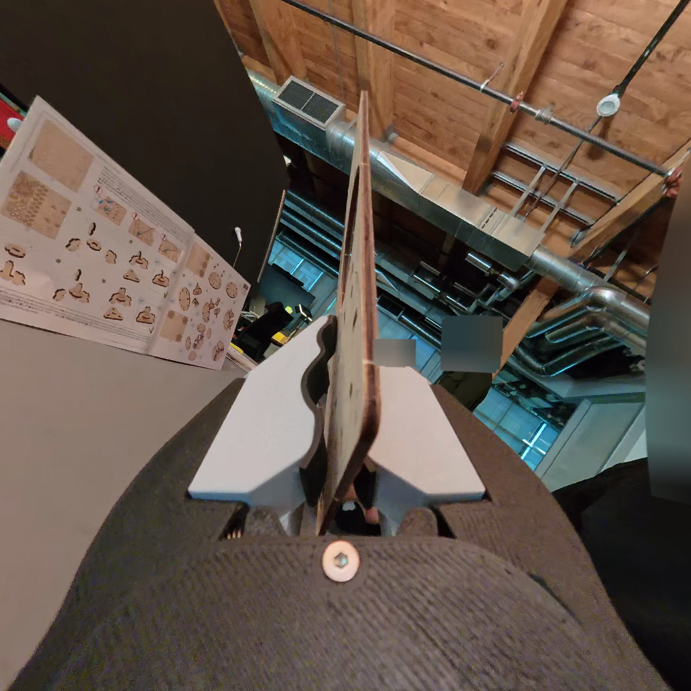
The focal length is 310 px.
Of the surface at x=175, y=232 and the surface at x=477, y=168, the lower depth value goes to the surface at x=175, y=232.
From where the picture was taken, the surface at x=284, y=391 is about 3.6 in away.
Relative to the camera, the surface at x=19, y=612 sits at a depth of 3.8 in.
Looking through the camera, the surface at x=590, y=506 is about 12.8 in away.
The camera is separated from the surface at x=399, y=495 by 2.7 in.
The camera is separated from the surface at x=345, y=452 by 3.0 in.
